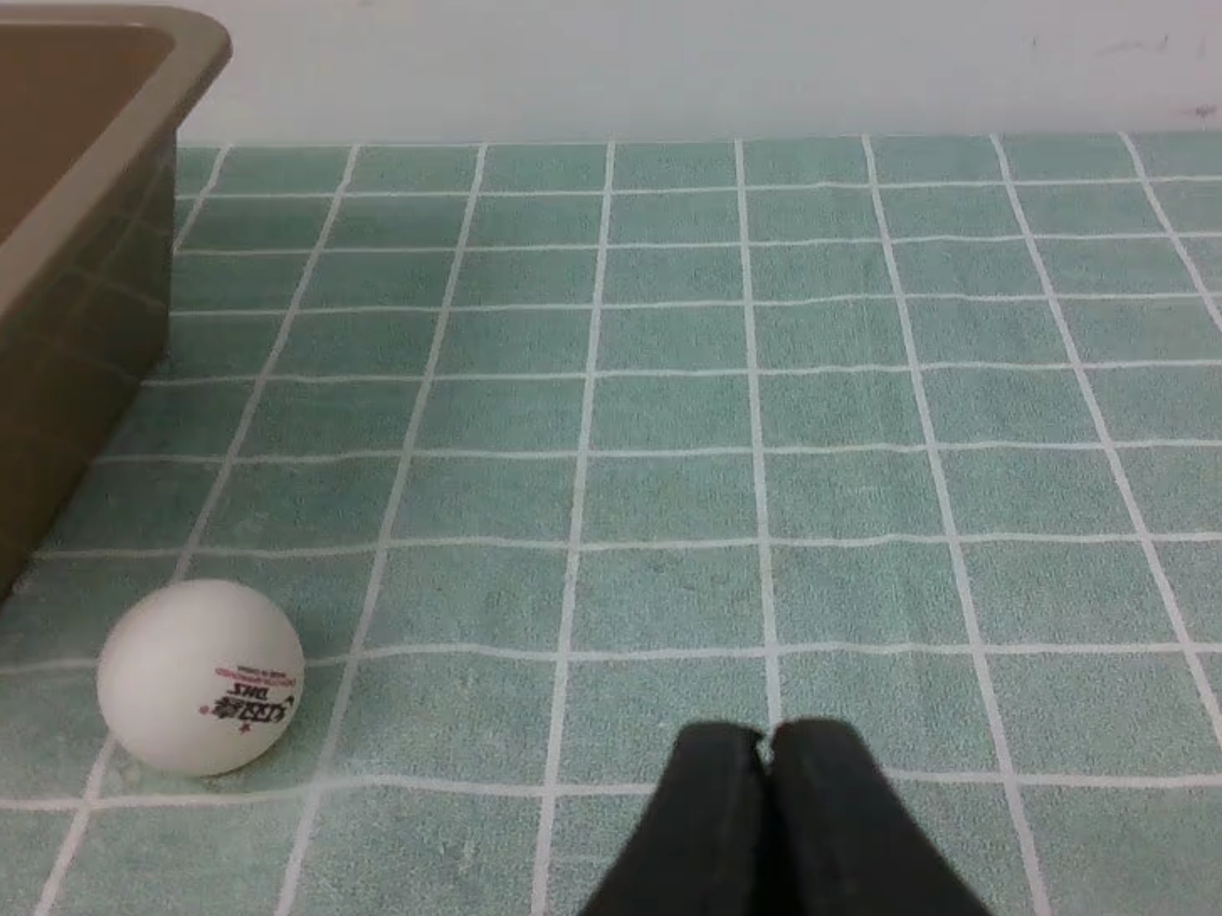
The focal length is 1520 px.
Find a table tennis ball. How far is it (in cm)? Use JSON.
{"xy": [199, 679], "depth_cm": 30.2}
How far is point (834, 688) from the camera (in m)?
0.34
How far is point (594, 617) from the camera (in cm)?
36.2
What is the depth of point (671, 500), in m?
0.40
